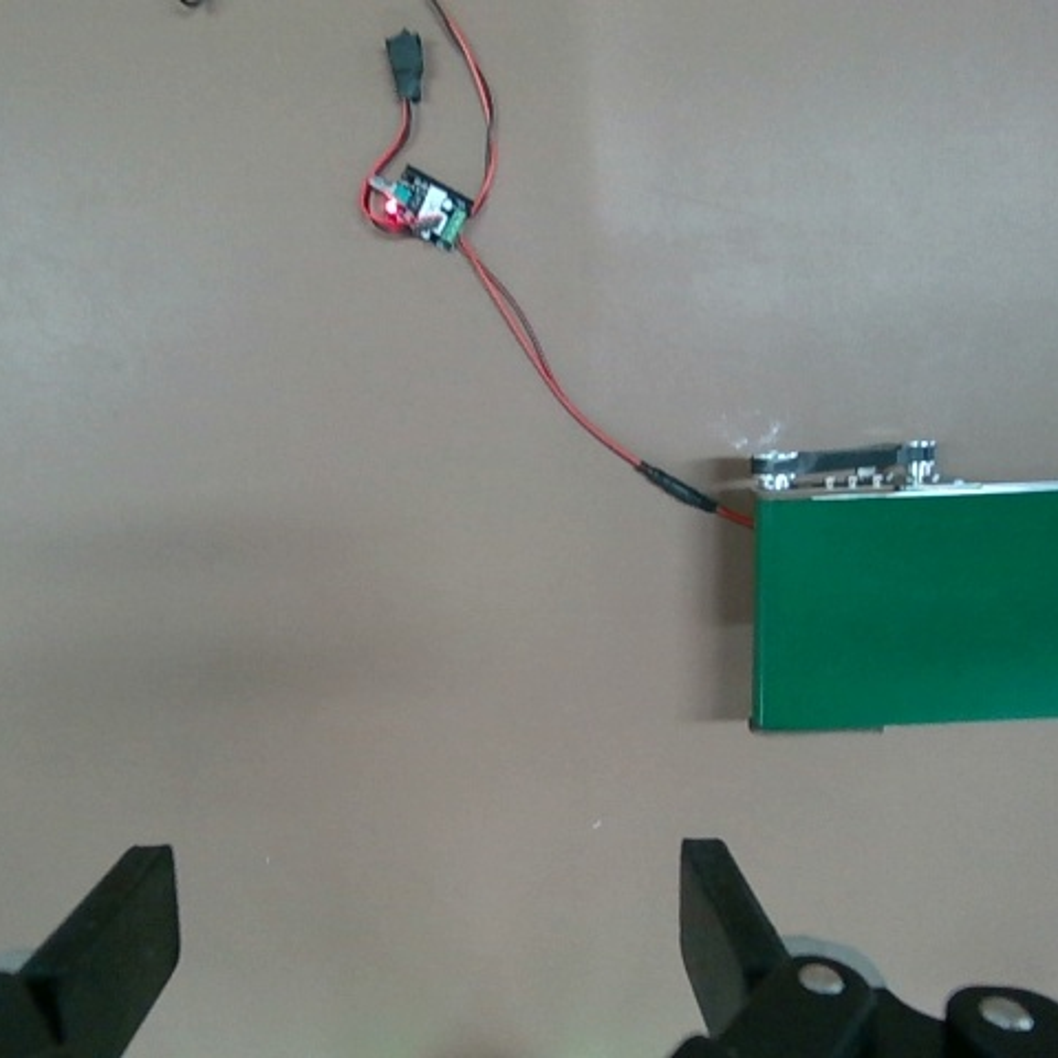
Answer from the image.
- Can you tell how far the small circuit board at x=433, y=210 is from the camera in inches?
- Approx. 21.2 in.
- Planning a pinch grasp on the small circuit board at x=433, y=210: how wide is it in inches?
- Approx. 1.3 in.
- How big is the small circuit board at x=433, y=210 along its longest side in inches?
- Approx. 2.5 in.
